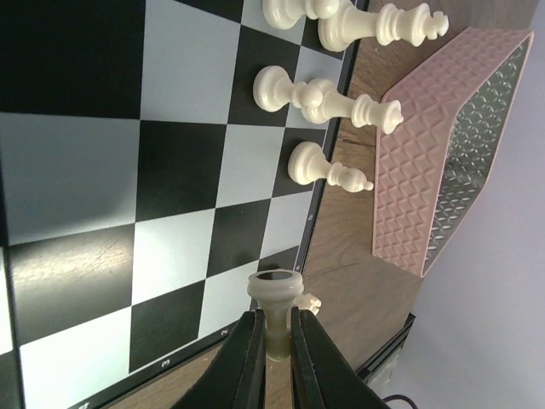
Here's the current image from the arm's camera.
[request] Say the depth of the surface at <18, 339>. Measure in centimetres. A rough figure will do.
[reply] Its depth is about 9 centimetres.
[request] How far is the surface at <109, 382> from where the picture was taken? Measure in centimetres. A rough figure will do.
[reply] Roughly 12 centimetres.
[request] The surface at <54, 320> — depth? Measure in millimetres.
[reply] Depth: 95 millimetres.
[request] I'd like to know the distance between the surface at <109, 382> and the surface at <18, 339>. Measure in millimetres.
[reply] roughly 41 millimetres
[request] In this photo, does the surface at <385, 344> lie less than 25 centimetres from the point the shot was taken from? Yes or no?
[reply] no
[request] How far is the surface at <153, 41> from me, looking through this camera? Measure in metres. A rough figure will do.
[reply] Looks like 0.09 metres.
